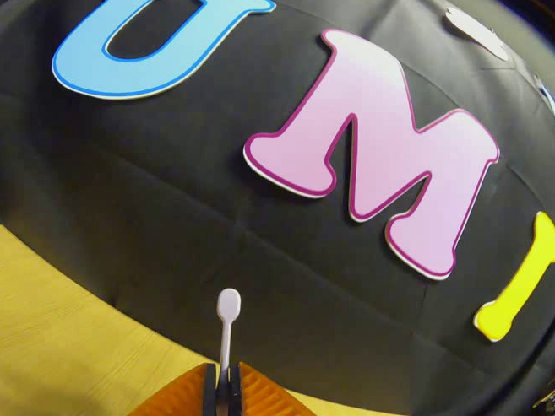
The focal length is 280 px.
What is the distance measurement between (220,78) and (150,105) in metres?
0.098

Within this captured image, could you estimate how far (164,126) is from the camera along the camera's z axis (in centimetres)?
31.2

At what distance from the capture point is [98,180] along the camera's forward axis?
1.021ft

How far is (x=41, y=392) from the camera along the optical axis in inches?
4.74

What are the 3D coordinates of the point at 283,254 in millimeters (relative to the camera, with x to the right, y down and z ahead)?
(8, 66, 335)

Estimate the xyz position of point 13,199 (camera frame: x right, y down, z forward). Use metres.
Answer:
(-0.451, -0.042, 0.304)

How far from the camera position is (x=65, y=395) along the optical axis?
5.51 inches

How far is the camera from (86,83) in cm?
28.8

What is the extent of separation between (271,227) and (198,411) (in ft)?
0.881

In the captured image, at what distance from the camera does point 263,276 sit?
1.106ft

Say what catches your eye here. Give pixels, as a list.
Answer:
- toothbrush (227,333)

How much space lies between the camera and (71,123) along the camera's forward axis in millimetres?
297

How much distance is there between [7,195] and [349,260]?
1.905ft

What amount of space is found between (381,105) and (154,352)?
517 mm

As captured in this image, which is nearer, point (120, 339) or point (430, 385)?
point (120, 339)

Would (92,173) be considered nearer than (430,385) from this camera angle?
Yes

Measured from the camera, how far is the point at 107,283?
1.110 feet
